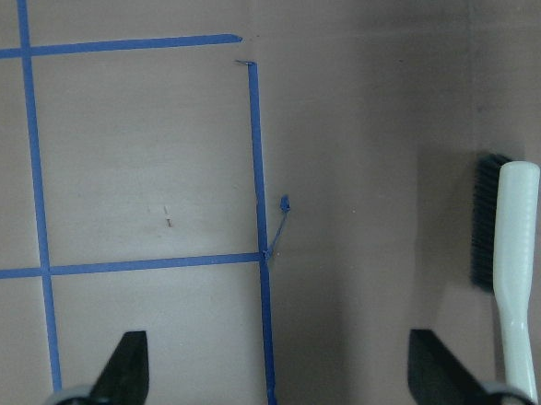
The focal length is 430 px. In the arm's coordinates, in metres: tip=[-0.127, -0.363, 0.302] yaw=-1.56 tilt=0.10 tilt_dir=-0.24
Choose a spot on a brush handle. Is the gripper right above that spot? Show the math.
Brush handle: at (519, 175)
Spot straight below the gripper: (255, 233)
Offset right in the picture ≈ 0.256 m
Offset up in the picture ≈ 0.059 m
Picture right, in the arm's axes = (cos(yaw), sin(yaw)) = (cos(-1.56), sin(-1.56)) = (0.011, -1.000)
Picture up, in the arm's axes = (-sin(yaw), cos(yaw)) = (1.000, 0.011)
Move = offset right × picture right + offset up × picture up = 0.256 × (0.011, -1.000) + 0.059 × (1.000, 0.011) = (0.062, -0.255) m
Target = tip + move = (-0.127, -0.363) + (0.062, -0.255) = (-0.065, -0.618) m
Distance to move = √(0.062² + (-0.255)²) = 0.262 m
Lined up (within 0.02 m)? 0.262 ≥ 0.02, so no
